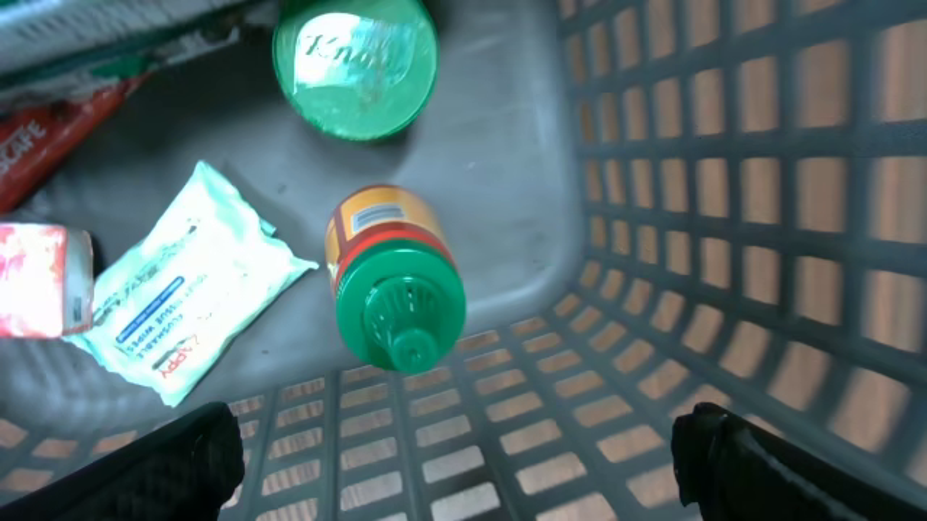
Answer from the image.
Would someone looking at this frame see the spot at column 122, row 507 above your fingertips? no
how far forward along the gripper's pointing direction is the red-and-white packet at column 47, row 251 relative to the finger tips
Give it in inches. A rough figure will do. 5 in
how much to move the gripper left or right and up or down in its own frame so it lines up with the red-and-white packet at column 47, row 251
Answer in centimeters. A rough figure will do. left 20 cm / down 2 cm
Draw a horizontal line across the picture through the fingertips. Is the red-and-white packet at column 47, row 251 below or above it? above
